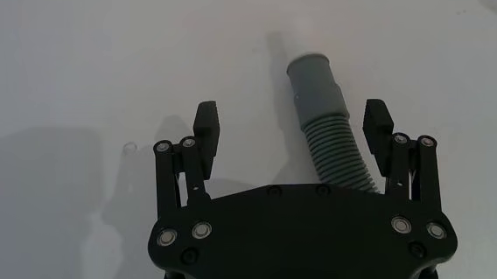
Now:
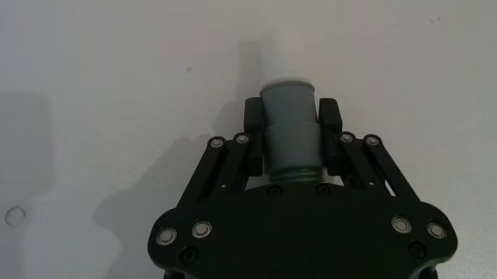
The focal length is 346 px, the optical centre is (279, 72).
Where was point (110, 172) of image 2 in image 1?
hidden
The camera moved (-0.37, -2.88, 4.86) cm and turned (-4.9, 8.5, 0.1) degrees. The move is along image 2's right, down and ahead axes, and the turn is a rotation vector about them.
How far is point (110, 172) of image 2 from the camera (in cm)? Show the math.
Match in image 1: hidden, so can't triangulate
Depth ≈ 15.3 cm
